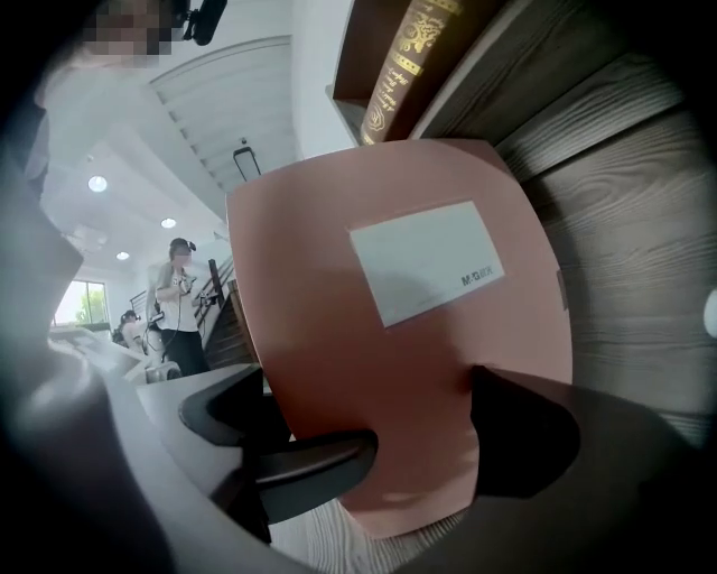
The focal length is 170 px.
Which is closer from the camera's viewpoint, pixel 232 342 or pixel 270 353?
pixel 270 353

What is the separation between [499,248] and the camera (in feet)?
0.338

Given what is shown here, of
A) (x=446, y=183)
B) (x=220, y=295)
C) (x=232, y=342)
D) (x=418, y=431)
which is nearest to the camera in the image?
(x=418, y=431)

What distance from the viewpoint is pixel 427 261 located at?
3.91 inches

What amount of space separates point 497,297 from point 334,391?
0.123 meters

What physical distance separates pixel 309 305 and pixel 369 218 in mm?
60

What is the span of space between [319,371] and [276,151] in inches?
101.61

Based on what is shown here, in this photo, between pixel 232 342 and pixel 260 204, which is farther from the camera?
pixel 232 342

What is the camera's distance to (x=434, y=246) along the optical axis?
101mm

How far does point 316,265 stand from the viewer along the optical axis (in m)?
0.098

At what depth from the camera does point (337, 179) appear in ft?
0.343

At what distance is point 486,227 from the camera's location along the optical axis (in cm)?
10.5

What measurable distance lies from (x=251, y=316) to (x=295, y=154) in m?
2.546

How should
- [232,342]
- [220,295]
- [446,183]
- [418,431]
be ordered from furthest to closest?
[220,295]
[232,342]
[446,183]
[418,431]

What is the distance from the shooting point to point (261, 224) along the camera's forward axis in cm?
10.1

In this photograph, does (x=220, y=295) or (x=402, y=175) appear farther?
(x=220, y=295)

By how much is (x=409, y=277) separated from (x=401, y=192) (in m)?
0.059

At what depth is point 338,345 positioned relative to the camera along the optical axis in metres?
0.091

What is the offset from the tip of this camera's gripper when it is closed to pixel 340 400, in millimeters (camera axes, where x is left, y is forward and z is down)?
(4, -20, 12)

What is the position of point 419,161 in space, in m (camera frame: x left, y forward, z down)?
(-0.046, 0.108, -0.095)

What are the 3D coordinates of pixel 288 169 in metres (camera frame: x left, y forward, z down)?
(0.052, 0.105, -0.086)

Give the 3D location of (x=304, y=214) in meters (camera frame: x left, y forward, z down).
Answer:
(0.036, 0.103, -0.047)

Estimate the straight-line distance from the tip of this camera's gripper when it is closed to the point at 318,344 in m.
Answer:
0.030

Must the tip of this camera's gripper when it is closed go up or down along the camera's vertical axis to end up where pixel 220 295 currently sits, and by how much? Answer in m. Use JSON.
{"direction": "down", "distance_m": 0.163}

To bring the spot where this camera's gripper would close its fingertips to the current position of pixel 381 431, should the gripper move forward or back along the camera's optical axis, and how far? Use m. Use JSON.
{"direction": "back", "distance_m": 0.020}

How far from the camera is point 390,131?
0.113 m

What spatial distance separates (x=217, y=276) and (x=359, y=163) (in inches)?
207.44
